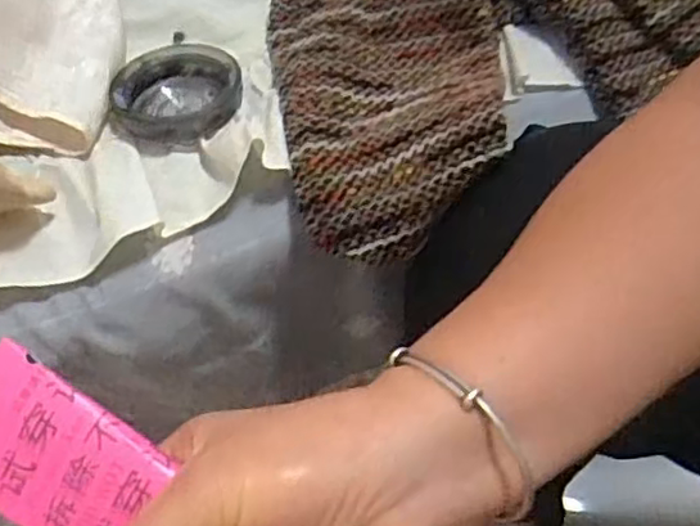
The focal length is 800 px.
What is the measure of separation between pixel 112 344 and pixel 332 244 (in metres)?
0.13

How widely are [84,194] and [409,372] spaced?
245 mm

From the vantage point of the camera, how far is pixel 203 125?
43.9 centimetres

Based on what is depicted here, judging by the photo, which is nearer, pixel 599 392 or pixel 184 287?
pixel 599 392

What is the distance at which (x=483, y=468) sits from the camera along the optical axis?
0.26 m

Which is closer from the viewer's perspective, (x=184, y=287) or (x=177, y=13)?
(x=184, y=287)

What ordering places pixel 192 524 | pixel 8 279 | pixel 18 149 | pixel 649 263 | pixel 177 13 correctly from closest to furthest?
pixel 192 524 → pixel 649 263 → pixel 8 279 → pixel 18 149 → pixel 177 13

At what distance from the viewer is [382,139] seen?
16.62 inches

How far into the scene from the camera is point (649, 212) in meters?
0.31

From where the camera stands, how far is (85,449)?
0.26 meters

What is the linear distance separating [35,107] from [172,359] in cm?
16.2

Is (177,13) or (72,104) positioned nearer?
(72,104)

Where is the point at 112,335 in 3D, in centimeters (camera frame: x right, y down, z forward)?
(-12.8, 3.8, 42.4)

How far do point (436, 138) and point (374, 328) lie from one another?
0.537 ft

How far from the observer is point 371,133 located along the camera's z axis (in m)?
0.43

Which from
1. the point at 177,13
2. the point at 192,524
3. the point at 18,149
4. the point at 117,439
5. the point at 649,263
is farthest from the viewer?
the point at 177,13

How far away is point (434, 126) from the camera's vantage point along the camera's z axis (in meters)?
0.41

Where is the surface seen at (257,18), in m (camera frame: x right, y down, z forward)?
(-0.059, -0.156, 0.507)

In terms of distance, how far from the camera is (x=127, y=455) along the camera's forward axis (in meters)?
0.26

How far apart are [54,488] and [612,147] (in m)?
0.25

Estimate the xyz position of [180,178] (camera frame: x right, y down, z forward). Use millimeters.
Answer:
(-94, -47, 440)

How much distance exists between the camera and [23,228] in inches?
16.32

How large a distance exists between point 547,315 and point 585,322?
12mm
